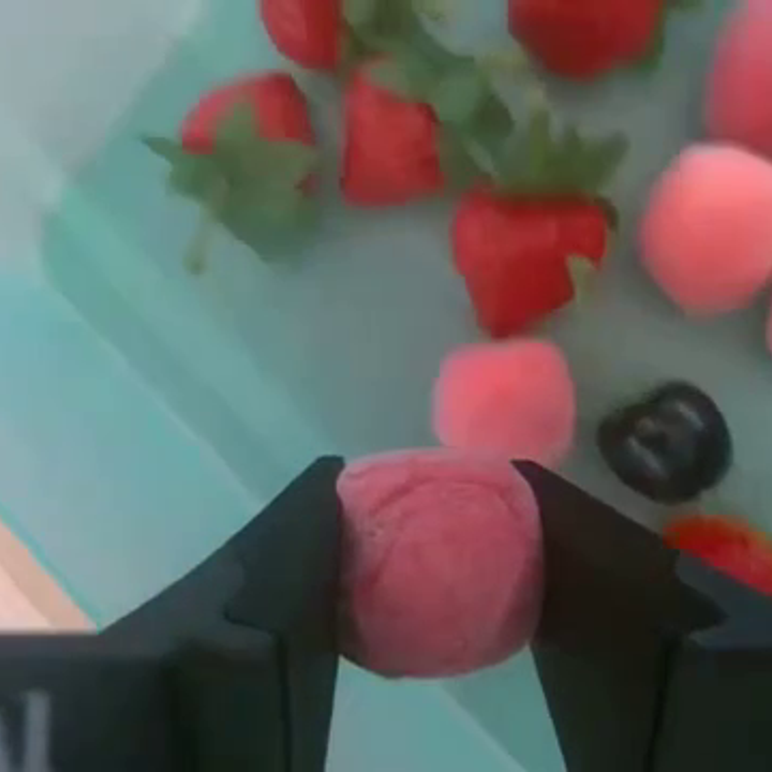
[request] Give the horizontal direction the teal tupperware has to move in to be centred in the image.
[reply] Right
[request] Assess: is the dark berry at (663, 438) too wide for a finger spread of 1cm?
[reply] Yes
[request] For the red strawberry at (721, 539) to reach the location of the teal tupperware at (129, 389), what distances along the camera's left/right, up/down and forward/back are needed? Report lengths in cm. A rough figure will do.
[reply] Left 14cm, up 3cm, forward 5cm
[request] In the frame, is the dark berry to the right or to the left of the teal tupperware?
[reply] Right
